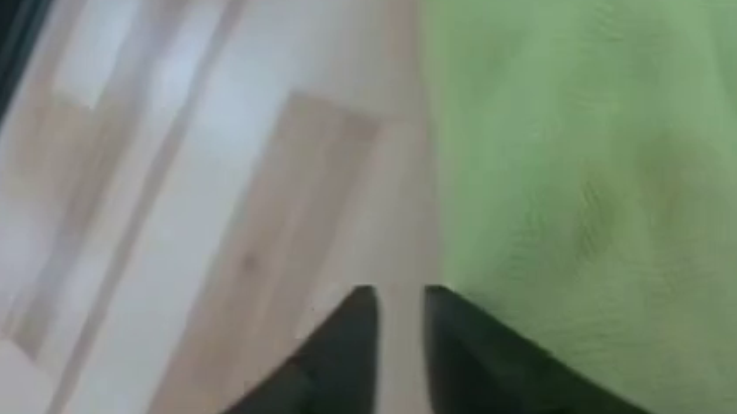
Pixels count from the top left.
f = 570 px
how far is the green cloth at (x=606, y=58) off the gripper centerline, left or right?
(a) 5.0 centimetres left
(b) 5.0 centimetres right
b

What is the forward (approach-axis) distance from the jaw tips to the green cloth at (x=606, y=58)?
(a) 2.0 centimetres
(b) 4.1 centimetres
b

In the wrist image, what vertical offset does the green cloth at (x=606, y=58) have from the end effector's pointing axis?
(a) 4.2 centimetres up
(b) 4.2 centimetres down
a

